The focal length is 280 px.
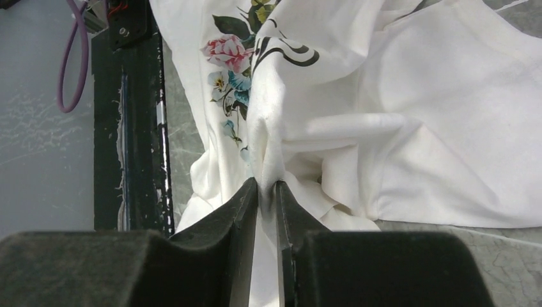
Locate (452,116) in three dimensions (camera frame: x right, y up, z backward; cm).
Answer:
(14.2, 2.9, -22.2)

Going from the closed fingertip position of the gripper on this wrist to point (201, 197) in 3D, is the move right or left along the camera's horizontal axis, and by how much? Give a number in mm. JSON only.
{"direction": "left", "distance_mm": 72}

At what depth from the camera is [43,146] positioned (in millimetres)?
418

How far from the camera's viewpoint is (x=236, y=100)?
293 millimetres

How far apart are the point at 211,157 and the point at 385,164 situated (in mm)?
163

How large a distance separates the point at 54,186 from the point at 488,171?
50.9 cm

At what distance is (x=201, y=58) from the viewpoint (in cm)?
29.9

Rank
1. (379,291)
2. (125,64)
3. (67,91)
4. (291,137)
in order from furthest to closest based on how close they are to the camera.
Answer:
(67,91)
(125,64)
(291,137)
(379,291)

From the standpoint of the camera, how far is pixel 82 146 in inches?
15.07

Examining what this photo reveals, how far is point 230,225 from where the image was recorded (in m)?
0.085

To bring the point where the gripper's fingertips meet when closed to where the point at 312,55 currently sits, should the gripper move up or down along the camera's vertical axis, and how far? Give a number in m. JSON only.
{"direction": "up", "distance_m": 0.078}

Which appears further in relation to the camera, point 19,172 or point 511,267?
point 19,172

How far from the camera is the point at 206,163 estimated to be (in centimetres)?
28.3

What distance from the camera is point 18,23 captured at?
0.521m

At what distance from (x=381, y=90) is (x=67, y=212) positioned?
0.416 metres

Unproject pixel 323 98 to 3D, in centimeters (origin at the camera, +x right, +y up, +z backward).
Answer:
(3.6, 4.1, -21.1)

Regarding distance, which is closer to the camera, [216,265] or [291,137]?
[216,265]

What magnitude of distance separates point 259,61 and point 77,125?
37.8 centimetres

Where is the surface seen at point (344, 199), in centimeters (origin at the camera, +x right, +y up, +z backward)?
(4.8, -3.3, -19.5)

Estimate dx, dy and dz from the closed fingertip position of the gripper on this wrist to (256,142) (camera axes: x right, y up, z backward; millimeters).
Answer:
(-3, 23, 19)

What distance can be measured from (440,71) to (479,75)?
0.028m

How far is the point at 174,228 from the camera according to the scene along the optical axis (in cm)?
30.4

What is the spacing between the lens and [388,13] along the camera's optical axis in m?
0.250

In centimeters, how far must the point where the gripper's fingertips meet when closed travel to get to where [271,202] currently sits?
1.4

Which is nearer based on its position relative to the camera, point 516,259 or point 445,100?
point 516,259

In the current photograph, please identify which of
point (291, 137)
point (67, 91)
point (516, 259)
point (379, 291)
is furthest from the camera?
point (67, 91)

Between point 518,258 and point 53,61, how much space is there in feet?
2.097
